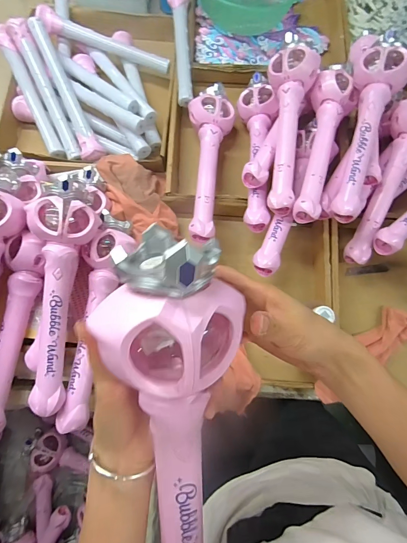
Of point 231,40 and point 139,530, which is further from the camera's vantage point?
point 231,40

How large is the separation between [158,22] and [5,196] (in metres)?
0.615

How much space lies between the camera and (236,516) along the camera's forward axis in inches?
14.68

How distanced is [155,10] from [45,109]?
1.448 feet

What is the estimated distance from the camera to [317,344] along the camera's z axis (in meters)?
0.263

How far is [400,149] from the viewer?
60.7cm

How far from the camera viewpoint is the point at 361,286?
63.9 centimetres

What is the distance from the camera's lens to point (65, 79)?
70.0 cm

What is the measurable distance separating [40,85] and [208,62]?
0.387 m

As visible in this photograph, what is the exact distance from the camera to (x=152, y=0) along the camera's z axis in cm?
86.3

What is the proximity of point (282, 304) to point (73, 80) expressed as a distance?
72.4cm

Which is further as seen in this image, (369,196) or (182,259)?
(369,196)

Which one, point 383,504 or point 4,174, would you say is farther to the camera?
point 4,174

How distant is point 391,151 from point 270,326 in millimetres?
583

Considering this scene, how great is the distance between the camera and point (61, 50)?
77.3cm

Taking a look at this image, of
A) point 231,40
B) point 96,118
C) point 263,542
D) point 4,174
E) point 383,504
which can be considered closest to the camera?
point 263,542

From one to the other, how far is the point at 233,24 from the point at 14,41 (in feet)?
1.646

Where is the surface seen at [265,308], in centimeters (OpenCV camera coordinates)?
(5.3, 3.1, 26.9)

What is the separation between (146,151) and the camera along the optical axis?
0.692m

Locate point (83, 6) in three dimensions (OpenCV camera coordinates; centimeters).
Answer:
(-29.7, -65.9, 81.2)

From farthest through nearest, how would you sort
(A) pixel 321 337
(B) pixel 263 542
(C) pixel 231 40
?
(C) pixel 231 40 > (B) pixel 263 542 > (A) pixel 321 337

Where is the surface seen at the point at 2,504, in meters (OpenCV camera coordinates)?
(-0.524, 0.610, 0.880)

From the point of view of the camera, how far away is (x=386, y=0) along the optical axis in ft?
2.698
